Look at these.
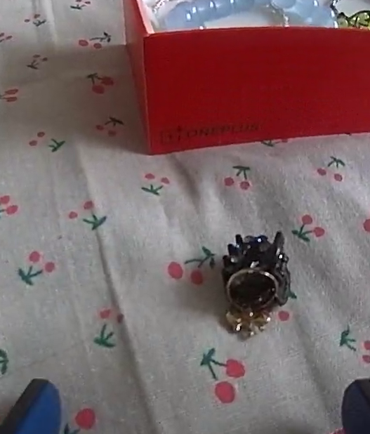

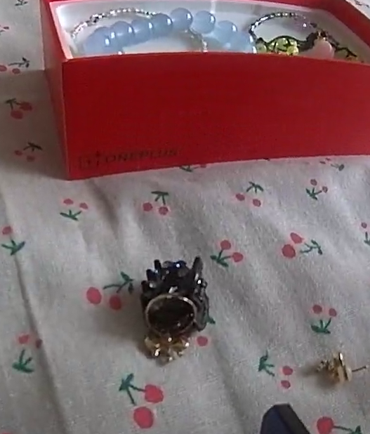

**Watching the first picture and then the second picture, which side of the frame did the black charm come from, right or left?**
right

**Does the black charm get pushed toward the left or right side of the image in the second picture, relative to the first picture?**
left

